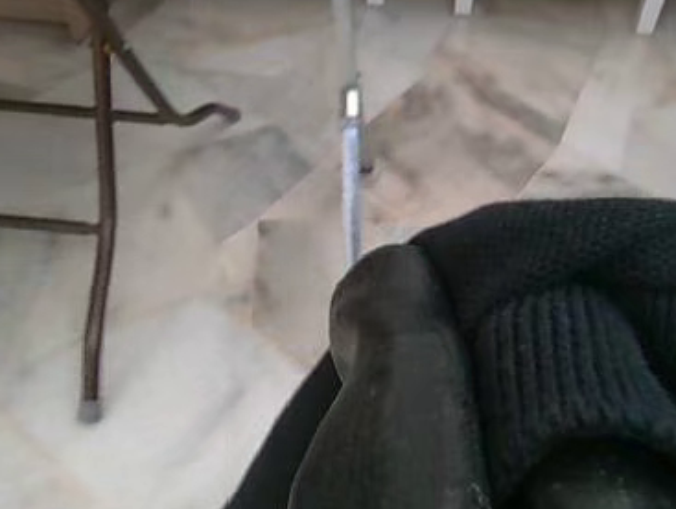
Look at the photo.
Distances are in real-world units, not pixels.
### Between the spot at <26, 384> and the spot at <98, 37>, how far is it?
~42.6 centimeters

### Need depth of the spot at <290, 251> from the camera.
~109.5 centimeters

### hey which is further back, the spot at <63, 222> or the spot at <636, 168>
the spot at <636, 168>

